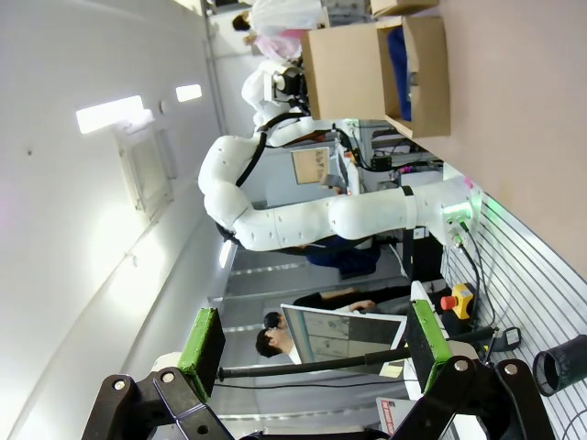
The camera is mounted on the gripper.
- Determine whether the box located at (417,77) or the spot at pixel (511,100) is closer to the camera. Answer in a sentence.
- Pretty sure it's the spot at pixel (511,100).
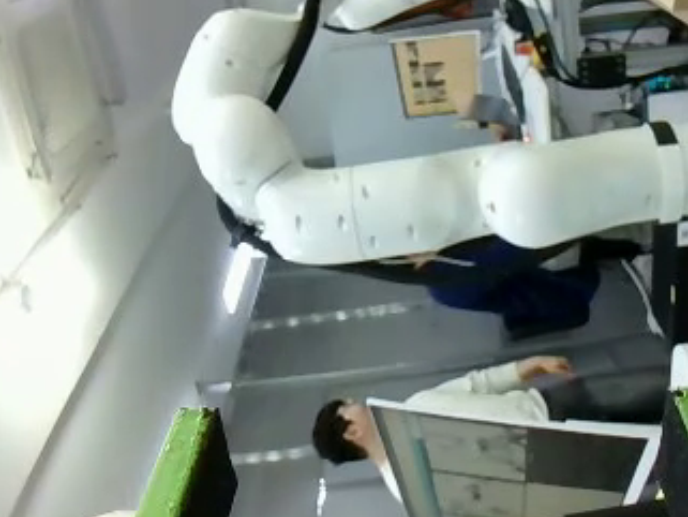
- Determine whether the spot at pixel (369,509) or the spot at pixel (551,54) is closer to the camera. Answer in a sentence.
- Pretty sure it's the spot at pixel (551,54).
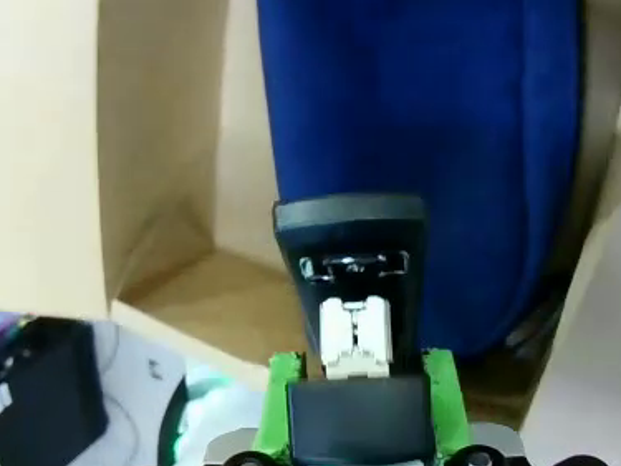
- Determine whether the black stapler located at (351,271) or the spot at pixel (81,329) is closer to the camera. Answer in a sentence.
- Pretty sure it's the black stapler located at (351,271).
